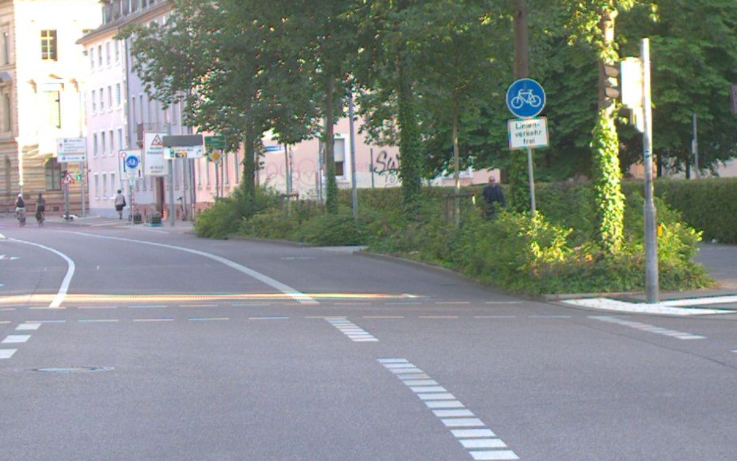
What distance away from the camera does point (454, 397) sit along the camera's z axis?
1957 centimetres

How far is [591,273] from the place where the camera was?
3723cm

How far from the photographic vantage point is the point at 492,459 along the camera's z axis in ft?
50.3

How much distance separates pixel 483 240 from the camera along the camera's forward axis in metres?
49.6

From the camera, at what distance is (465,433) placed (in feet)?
55.2

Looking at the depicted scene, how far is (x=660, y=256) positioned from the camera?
122 feet

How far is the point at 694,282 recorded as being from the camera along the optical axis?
1456 inches

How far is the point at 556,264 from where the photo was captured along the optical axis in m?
39.4
